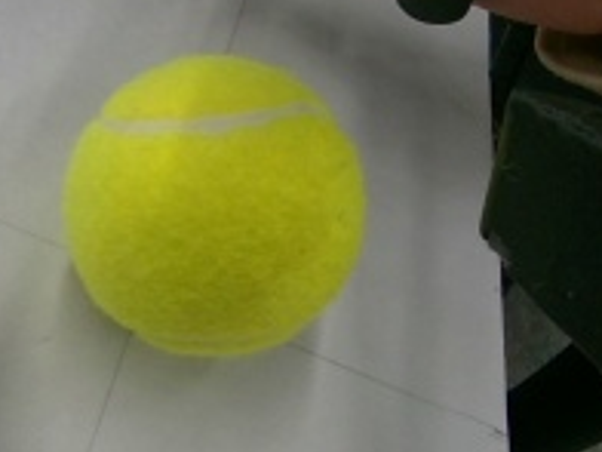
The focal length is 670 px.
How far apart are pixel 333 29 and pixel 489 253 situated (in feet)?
0.341

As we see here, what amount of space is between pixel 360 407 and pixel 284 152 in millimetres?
85

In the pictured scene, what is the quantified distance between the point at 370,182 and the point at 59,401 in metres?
0.126

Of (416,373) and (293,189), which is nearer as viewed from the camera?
(293,189)

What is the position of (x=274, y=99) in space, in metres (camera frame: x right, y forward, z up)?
(-0.005, 0.130, 0.025)

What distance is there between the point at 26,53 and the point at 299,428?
13.4 cm

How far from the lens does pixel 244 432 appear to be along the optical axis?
0.163 meters

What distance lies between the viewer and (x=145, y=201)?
4.71 inches

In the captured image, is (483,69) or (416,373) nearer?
(416,373)

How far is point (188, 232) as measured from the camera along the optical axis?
119 mm

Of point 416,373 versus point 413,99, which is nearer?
point 416,373

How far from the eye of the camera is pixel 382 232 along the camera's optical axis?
0.724 feet

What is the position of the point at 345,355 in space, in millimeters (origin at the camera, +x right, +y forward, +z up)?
(11, 189, -35)

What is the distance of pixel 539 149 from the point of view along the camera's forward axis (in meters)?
0.098

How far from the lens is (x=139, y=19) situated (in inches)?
8.75

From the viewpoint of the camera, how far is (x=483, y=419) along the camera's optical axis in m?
0.200

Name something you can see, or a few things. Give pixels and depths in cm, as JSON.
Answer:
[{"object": "tennis ball", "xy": [216, 201], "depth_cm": 11.9}]

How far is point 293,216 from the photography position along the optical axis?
0.125 meters
